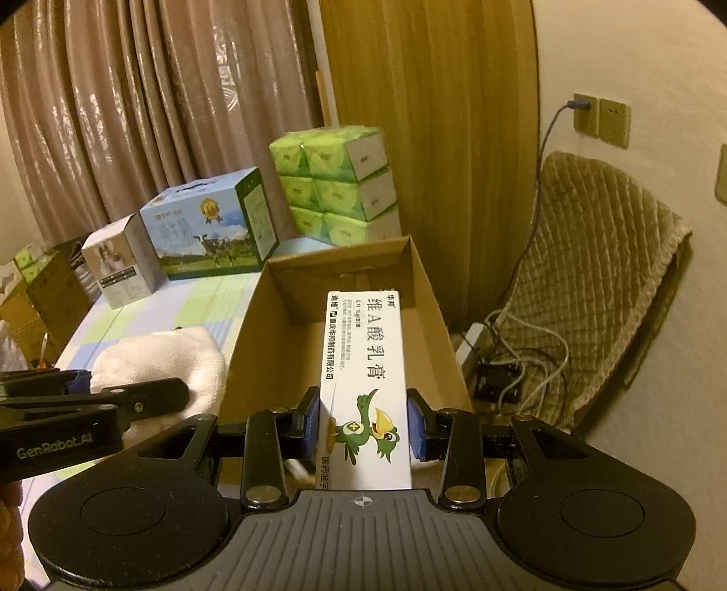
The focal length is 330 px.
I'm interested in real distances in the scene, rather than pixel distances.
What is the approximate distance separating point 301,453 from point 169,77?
1681 millimetres

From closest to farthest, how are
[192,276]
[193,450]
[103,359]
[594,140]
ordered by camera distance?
[193,450] → [103,359] → [594,140] → [192,276]

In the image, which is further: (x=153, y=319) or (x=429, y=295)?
(x=153, y=319)

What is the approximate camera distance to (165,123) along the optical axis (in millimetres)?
1168

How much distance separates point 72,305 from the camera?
1125mm

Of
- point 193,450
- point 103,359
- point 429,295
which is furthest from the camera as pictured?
point 429,295

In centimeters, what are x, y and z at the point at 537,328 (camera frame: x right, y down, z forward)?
(43.3, 3.4, 75.9)

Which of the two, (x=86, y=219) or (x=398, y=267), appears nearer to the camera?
(x=398, y=267)

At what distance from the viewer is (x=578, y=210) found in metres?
0.566

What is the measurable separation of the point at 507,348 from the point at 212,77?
1542 mm

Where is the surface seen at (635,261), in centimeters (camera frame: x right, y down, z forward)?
(45.0, -8.8, 41.9)

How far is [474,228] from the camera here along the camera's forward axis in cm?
84.1

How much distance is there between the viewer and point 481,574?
0.037 metres

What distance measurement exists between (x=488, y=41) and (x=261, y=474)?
2.828 ft

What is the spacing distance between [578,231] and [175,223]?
2.787 feet

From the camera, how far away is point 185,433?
7.9cm

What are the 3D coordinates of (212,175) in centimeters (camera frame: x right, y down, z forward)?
(-68.8, -64.3, 137.4)

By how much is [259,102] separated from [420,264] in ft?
4.275

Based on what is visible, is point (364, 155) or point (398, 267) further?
point (364, 155)

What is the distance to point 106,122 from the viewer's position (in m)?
1.090

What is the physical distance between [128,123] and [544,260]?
1742mm

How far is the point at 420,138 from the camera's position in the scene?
0.682 meters

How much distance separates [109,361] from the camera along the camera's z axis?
0.152 meters
